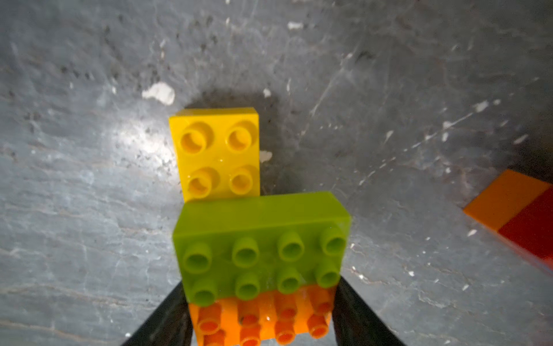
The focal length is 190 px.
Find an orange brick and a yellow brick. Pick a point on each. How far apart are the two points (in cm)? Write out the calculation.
Orange brick: pixel (263, 320), depth ≈ 8.9 cm
Yellow brick: pixel (218, 152), depth ≈ 7.4 cm
Offset across the image ≈ 7.2 cm
Depth offset = 8.9 − 7.4 = 1.5 cm
Total distance = √(offset across the image² + depth offset²) = √(7.2² + 1.5²) = 7.4 cm
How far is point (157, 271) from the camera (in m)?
0.120
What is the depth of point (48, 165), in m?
0.089
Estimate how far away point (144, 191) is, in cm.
9.9
